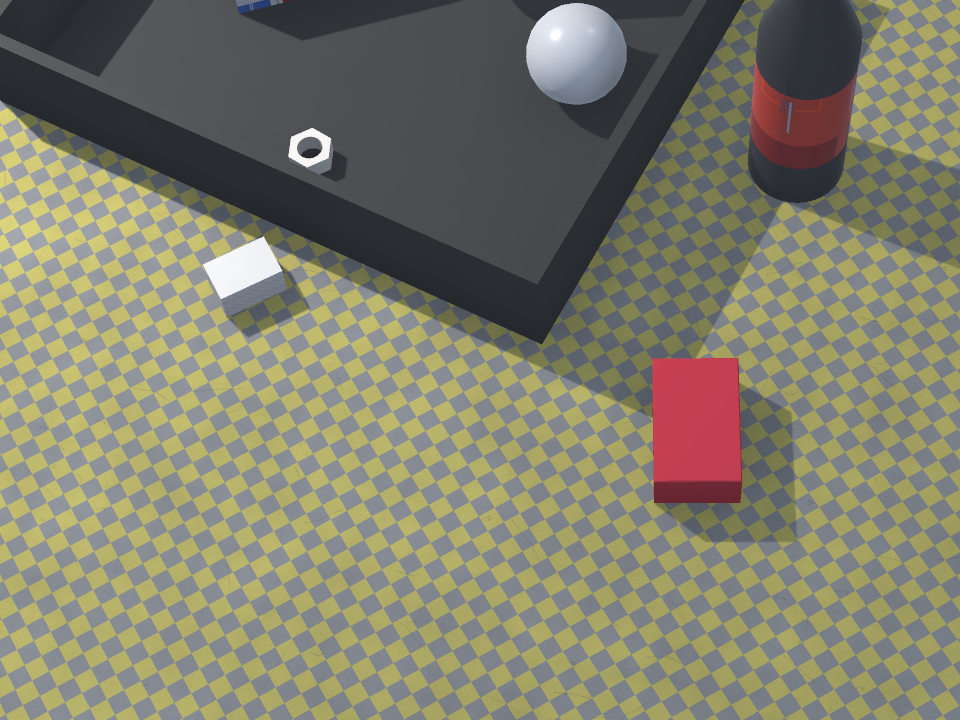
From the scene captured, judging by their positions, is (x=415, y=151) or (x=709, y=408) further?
(x=415, y=151)

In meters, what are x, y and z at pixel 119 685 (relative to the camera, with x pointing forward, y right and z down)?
(1.337, -0.206, 0.186)

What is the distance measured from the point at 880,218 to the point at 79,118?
0.509m

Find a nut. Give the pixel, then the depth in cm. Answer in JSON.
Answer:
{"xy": [310, 142], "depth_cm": 148.7}

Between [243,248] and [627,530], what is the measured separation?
0.971ft

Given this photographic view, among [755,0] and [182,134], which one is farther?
[755,0]

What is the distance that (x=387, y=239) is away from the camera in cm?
140.6

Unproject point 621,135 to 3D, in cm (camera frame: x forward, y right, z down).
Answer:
(139.8, 8.5, -13.4)

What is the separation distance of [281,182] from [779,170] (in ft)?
0.996

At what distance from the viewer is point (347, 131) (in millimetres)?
1497

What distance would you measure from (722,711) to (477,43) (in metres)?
0.477

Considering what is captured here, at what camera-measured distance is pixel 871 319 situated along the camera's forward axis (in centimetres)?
141.6

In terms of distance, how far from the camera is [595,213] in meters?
1.408

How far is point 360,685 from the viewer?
4.357ft

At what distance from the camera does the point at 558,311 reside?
1425mm

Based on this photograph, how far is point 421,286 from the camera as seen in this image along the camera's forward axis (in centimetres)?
143.9

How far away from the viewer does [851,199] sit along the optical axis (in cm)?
145.5
